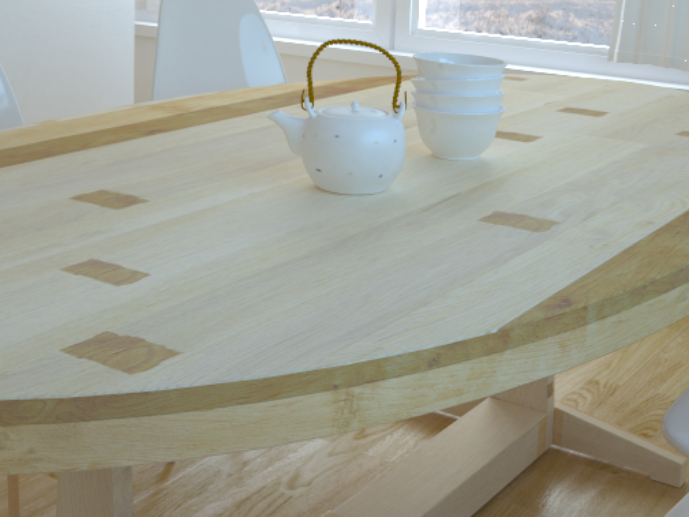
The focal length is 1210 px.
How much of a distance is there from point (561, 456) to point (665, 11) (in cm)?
180

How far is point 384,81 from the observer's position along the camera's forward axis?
2.66 meters

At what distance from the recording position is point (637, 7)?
3.88 m

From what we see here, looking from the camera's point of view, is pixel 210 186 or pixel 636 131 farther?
pixel 636 131

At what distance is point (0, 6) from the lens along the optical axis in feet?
11.1

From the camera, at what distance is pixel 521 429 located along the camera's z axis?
2.48 m

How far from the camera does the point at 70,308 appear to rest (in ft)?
3.95

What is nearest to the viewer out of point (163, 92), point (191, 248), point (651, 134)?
point (191, 248)

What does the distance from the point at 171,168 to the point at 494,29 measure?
2800mm

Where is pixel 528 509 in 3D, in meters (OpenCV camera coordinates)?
(0.35, 0.47, 2.37)

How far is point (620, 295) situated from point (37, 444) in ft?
2.07

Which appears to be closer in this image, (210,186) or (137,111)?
(210,186)

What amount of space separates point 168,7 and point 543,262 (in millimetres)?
1731

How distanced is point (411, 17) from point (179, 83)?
1.82 m

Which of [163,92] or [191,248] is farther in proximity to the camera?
[163,92]

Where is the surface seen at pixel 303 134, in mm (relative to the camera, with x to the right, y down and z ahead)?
(-57, -173, 1678)

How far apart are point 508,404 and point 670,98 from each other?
28.9 inches

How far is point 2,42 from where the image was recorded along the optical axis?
3414 mm

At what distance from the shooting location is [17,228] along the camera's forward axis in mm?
1462

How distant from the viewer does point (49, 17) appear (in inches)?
139

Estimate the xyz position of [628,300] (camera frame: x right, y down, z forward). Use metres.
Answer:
(0.31, 0.04, 1.33)

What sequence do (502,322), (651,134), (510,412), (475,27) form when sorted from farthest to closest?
(475,27), (510,412), (651,134), (502,322)

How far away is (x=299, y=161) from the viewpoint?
6.11 feet
